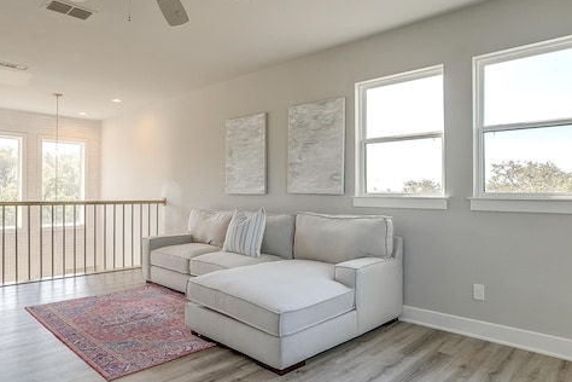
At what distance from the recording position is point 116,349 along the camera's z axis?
8.84 ft

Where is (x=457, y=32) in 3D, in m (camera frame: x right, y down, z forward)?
(1.42, -1.32, 3.33)

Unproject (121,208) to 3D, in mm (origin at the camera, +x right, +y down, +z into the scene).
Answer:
(-3266, 346, 7364)

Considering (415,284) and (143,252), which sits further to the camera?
(143,252)

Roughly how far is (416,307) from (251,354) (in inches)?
66.9

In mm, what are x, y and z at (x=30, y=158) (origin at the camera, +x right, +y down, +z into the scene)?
(-4914, -615, 7045)

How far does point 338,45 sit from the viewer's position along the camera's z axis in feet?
13.3

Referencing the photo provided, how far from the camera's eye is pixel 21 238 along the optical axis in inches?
271

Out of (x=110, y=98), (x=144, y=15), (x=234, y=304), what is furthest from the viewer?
(x=110, y=98)

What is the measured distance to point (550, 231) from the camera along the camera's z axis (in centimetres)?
290

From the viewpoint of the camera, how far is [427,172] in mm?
3567

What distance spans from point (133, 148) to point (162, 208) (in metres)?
1.52

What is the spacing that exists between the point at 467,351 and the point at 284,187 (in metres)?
2.47

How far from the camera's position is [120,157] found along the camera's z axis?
7.47 meters

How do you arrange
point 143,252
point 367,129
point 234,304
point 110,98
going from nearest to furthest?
1. point 234,304
2. point 367,129
3. point 143,252
4. point 110,98

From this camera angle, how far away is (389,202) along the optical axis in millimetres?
3700

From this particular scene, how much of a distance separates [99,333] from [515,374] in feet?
9.83

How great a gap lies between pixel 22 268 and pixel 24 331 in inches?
199

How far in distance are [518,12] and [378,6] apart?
103 cm

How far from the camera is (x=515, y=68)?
123 inches

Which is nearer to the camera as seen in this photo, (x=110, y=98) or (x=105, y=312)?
(x=105, y=312)

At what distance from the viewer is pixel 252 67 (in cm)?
471

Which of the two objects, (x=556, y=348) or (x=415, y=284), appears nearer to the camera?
(x=556, y=348)
